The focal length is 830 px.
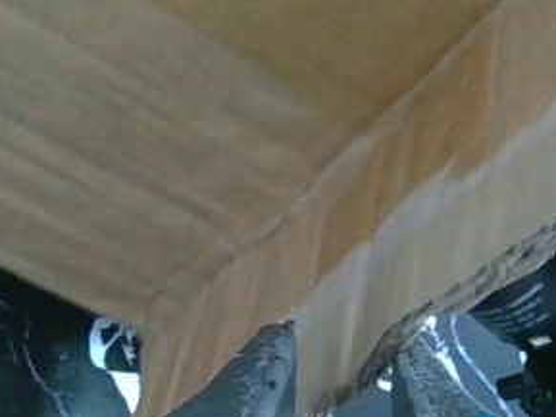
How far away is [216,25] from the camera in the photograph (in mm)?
179

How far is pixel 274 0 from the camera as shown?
0.173 meters

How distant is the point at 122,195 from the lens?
0.217 meters

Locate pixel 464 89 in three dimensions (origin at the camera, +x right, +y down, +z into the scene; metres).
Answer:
(0.036, -0.023, 0.159)

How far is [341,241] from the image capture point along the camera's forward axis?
0.571 feet

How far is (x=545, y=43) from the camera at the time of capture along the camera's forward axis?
5.60 inches

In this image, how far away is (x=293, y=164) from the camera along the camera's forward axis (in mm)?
201

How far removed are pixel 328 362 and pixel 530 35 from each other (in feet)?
0.230

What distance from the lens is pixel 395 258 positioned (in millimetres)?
152

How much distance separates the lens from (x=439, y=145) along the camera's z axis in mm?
158

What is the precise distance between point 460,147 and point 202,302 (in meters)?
0.102

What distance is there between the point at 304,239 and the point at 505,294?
12.8cm

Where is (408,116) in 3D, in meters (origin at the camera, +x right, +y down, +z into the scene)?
(0.028, -0.019, 0.174)

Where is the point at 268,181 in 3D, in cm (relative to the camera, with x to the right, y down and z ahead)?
(-0.2, -0.6, 20.6)

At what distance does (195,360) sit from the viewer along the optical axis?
0.703ft

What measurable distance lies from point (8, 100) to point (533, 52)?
0.122 meters
